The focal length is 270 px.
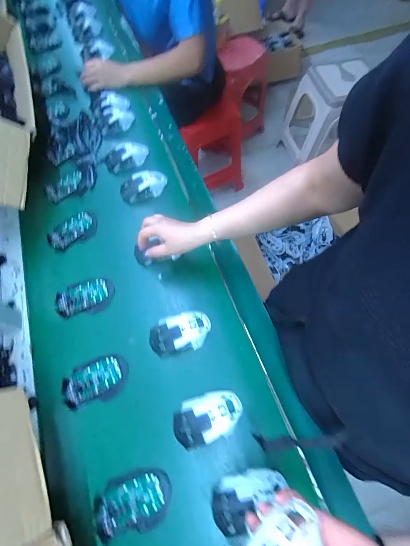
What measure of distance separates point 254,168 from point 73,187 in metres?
1.32

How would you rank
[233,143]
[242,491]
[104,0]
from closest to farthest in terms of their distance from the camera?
[242,491], [104,0], [233,143]

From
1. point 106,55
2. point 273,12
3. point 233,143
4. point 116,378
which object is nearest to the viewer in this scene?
point 116,378

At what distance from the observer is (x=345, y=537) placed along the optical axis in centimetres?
29.1

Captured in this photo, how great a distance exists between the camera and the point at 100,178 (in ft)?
2.16

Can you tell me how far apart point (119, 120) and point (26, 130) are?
259 millimetres

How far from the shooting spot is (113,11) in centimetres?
100.9

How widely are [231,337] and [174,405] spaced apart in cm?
17.8

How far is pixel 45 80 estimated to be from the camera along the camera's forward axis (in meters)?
0.82

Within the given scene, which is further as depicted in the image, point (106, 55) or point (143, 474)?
point (106, 55)

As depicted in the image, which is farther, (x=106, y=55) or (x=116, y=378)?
(x=106, y=55)

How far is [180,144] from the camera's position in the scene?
0.72 m

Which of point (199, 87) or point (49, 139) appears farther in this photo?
point (199, 87)

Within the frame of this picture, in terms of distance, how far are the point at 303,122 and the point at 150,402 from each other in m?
1.96

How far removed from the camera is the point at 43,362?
0.53 m

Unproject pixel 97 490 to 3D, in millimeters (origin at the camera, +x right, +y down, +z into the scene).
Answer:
(-168, 336, 423)

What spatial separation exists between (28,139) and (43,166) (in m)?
0.10

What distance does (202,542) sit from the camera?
40.4 cm

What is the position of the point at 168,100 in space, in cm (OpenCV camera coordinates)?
(-13.9, -64.9, 97.7)

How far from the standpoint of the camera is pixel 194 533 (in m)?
0.41

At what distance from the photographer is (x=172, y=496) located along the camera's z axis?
0.43 m

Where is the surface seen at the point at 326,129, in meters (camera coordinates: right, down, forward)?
(0.611, -0.727, 1.339)

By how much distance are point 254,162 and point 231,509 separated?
168.9 centimetres
